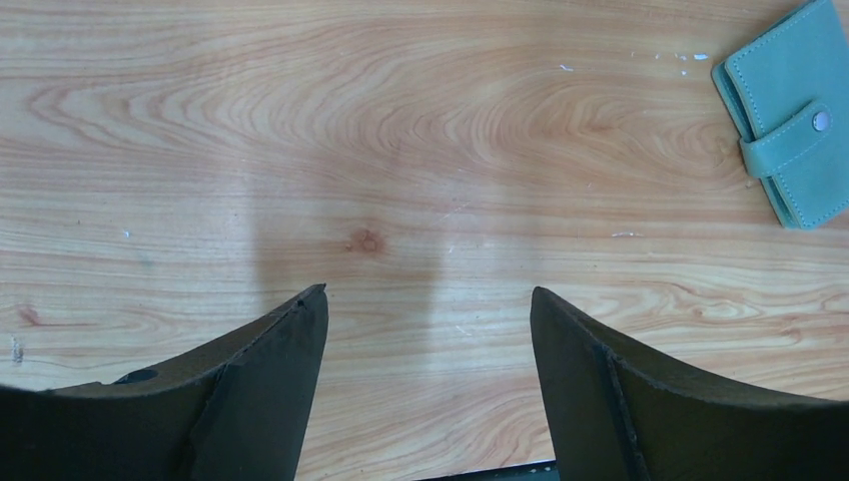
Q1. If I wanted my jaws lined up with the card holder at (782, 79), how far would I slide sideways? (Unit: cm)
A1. Maybe 17.9 cm to the right.

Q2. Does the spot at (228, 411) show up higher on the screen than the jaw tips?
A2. No.

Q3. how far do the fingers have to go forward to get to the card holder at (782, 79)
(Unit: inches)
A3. About 4.8 in, forward only.

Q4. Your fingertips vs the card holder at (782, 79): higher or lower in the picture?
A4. In the picture, the fingertips appear lower than the card holder at (782, 79).

